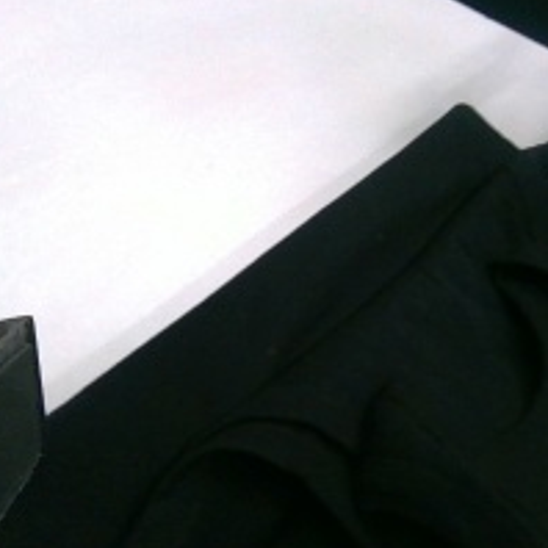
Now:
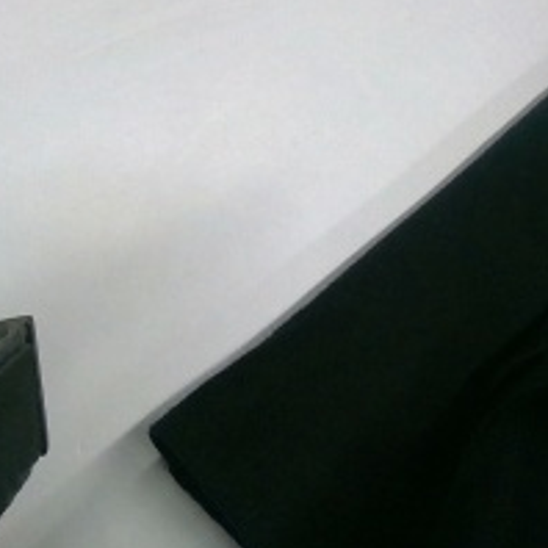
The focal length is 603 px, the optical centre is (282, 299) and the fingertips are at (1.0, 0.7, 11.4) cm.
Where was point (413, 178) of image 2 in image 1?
[180, 299]
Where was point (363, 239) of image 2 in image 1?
[128, 350]
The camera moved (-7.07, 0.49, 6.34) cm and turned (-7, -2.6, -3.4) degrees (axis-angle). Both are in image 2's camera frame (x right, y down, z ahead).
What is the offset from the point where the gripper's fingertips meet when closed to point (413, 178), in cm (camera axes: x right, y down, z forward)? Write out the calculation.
In image 1: (180, 299)
Lens distortion: small
With the camera's turn undone = (180, 299) rotated by (7, 2.6, 3.4) degrees = (210, 220)
Parallax in x = 210 − 413 = -203 px
Pixels from centre = 210 − 282 = -72 px
Depth = (focal length × move right − pixels from centre × move ahead) ÷ parallax = (603 × (-7.07) − (-72) × 6.34) ÷ (-203) = (-4263.21 − (-456.48)) ÷ (-203) = -3806.73 ÷ (-203) = 18.8 cm
Right of the camera = (x − centre x) × depth ÷ focal length = (413 − 282) × 18.8 ÷ 603 = 4.1 cm
Down from the camera = (y − centre y) × depth ÷ focal length = (178 − 299) × 18.8 ÷ 603 = -3.8 cm
Offset = (right, down, depth) − fingertips = (4.1, -3.8, 18.8) − (1.0, 0.7, 11.4) = (3.1, -4.5, 7.4) cm
Would the fingertips close on that exact spot? no
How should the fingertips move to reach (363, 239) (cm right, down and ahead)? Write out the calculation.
In image 1: (128, 350)
Lens distortion: small
With the camera's turn undone = (128, 350) rotated by (7, 2.6, 3.4) degrees = (157, 268)
Parallax in x = 157 − 363 = -206 px
Pixels from centre = 157 − 282 = -125 px
Depth = (focal length × move right − pixels from centre × move ahead) ÷ parallax = (603 × (-7.07) − (-125) × 6.34) ÷ (-206) = (-4263.21 − (-792.5)) ÷ (-206) = -3470.71 ÷ (-206) = 16.8 cm
Right of the camera = (x − centre x) × depth ÷ focal length = (363 − 282) × 16.8 ÷ 603 = 2.3 cm
Down from the camera = (y − centre y) × depth ÷ focal length = (239 − 299) × 16.8 ÷ 603 = -1.7 cm
Offset = (right, down, depth) − fingertips = (2.3, -1.7, 16.8) − (1.0, 0.7, 11.4) = (1.3, -2.4, 5.4) cm
Would the fingertips close on that exact spot? no
